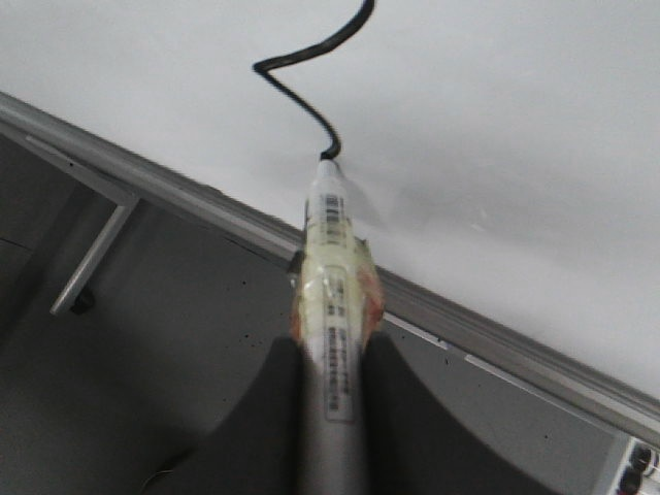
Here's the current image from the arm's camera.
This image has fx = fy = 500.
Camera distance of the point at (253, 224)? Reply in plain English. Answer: The point at (253, 224) lies at roughly 220 mm from the camera.
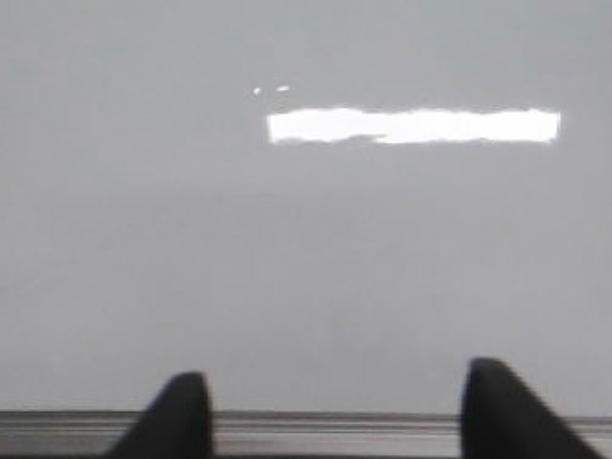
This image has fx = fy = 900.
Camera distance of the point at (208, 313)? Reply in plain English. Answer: The point at (208, 313) lies at roughly 364 mm from the camera.
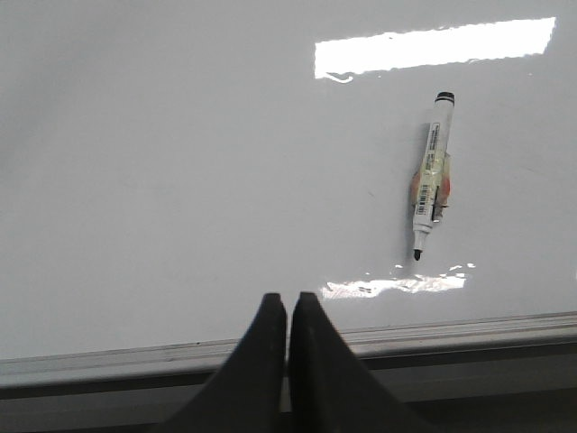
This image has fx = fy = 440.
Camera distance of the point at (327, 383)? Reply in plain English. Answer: The point at (327, 383) lies at roughly 74 mm from the camera.
